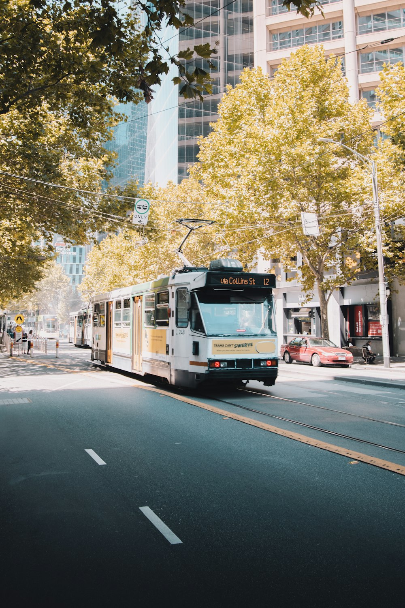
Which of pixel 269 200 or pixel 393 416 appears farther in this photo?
pixel 269 200

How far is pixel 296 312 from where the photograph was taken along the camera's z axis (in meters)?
36.7

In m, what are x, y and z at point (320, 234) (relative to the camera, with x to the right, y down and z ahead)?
(5.94, -3.48, 24.52)

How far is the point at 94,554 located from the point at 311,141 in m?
23.0

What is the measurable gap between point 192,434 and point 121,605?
4.81m

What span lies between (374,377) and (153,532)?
14943 mm

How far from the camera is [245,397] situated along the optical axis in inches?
471

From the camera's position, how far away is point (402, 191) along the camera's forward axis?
22.2 metres

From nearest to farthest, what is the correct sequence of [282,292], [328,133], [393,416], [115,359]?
[393,416] → [115,359] → [328,133] → [282,292]

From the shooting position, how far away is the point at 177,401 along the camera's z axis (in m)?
11.2

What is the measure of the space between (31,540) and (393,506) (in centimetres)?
328

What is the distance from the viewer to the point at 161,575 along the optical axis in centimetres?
334

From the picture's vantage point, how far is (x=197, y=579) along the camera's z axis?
3.30 meters

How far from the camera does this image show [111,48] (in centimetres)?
625

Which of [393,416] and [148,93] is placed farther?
[393,416]

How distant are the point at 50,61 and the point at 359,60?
32864 mm

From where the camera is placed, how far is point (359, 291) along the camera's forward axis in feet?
99.7

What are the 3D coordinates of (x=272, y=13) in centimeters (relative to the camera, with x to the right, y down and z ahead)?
(575, -2390, 4022)

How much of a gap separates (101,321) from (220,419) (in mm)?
12116

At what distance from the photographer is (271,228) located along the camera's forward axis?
2634 centimetres

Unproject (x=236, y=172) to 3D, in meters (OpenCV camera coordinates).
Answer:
(1.75, -6.79, 25.33)

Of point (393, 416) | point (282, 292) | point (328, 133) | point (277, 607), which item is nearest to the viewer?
point (277, 607)

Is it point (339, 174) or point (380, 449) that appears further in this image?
point (339, 174)
